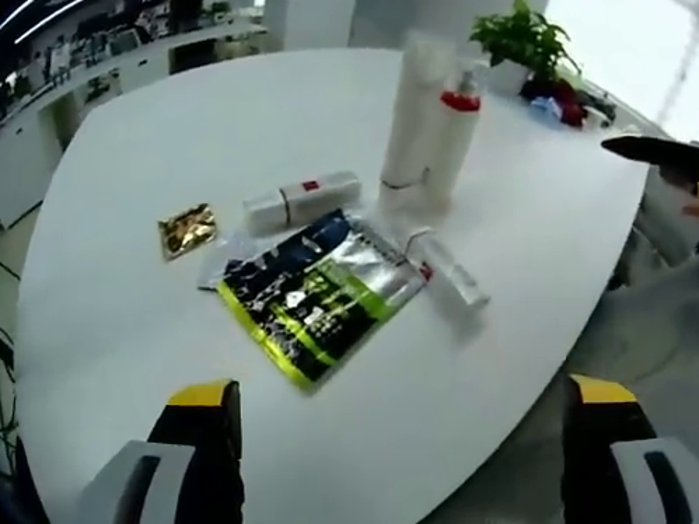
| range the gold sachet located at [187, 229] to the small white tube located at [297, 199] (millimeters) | 124 |
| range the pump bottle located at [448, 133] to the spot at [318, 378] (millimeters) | 248 |
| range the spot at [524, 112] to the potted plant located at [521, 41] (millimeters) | 266 |
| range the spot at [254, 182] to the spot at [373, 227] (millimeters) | 156 |
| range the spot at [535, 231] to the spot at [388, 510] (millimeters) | 340 |
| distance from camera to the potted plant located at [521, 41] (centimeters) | 62 |
